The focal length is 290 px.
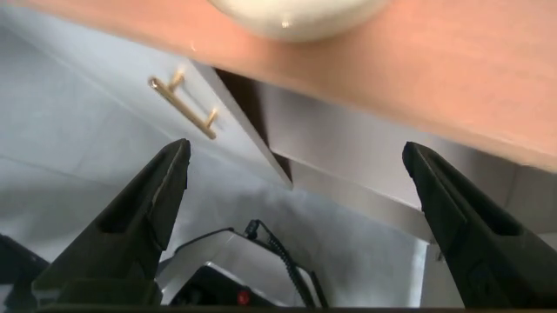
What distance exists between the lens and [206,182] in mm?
1031

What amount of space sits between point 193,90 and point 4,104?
1.358 ft

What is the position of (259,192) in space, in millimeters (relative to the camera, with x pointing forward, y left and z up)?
(973, 63, -123)

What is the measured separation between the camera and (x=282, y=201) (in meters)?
0.945

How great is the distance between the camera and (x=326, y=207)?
896 mm

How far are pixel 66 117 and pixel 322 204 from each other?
2.314ft

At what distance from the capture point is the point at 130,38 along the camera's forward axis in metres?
0.245

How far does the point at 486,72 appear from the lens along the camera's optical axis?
163mm

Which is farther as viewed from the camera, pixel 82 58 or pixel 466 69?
pixel 82 58

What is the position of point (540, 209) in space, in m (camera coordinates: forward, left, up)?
(0.342, -0.318, -0.063)

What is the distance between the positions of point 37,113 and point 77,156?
13.1 cm

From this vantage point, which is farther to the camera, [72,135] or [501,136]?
[72,135]

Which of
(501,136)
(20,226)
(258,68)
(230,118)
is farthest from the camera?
(20,226)

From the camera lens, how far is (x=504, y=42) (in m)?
0.167

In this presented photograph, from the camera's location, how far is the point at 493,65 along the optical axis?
16.3 cm

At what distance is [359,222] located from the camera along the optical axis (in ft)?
2.799

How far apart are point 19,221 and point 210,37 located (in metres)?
0.666
